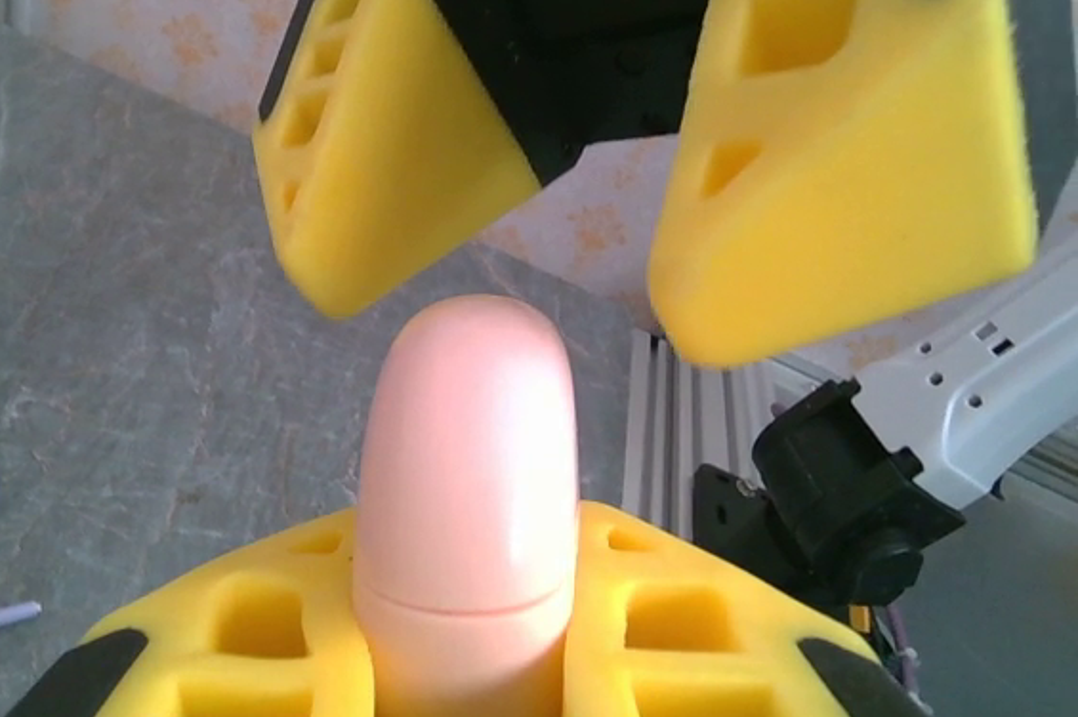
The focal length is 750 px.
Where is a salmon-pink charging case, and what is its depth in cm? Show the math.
Pixel: (472, 481)
Opposite edges: (357, 508), (576, 515)
Size in the image = √((576 − 357)² + (515 − 508)²) = 219 px
Physical size ≈ 1.9 cm
Depth = focal length × physical size ÷ size in the image = 750 × 1.9 ÷ 219 = 6.5 cm
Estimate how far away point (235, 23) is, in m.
0.695
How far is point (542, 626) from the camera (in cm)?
6.1
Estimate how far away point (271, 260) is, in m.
0.546
